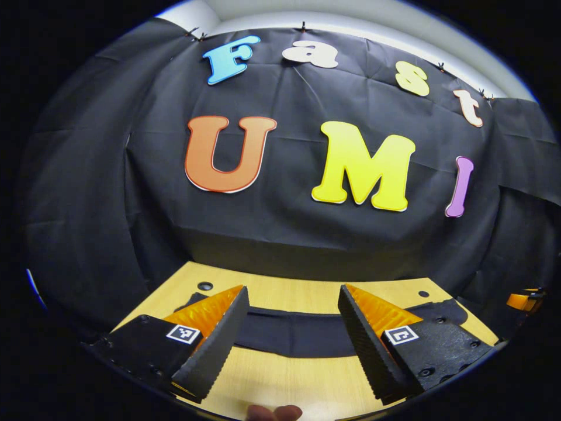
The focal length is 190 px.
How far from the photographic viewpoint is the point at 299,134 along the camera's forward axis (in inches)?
22.60

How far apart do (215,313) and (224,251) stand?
2.000 ft

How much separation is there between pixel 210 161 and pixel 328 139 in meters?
0.407

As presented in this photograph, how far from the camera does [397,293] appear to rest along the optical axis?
1.897 ft

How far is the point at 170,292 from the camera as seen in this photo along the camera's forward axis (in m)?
0.486

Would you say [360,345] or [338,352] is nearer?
[360,345]

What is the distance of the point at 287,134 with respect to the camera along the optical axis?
22.68 inches

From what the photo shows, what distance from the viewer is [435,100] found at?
484 mm

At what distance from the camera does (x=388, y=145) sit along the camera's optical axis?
1.791 feet

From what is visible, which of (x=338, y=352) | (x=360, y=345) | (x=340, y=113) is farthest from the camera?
(x=340, y=113)

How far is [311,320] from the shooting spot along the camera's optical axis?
44.5 cm

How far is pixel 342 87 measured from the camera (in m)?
0.522

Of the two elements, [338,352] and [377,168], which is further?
[377,168]

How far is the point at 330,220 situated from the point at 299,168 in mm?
221

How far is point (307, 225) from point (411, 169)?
18.07 inches

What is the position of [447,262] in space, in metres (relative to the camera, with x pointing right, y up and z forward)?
(0.851, -0.304, 0.638)

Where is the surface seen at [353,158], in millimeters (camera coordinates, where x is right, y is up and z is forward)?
(238, 199, 565)

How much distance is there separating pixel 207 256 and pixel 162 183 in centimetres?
37.3

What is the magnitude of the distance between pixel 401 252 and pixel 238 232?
2.134 ft

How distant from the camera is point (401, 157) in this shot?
1.806 feet

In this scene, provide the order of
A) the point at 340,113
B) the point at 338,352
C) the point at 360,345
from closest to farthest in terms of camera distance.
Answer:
the point at 360,345, the point at 338,352, the point at 340,113

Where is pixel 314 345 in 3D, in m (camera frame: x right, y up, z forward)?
(0.075, -0.385, 0.350)

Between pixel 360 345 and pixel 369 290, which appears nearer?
pixel 360 345
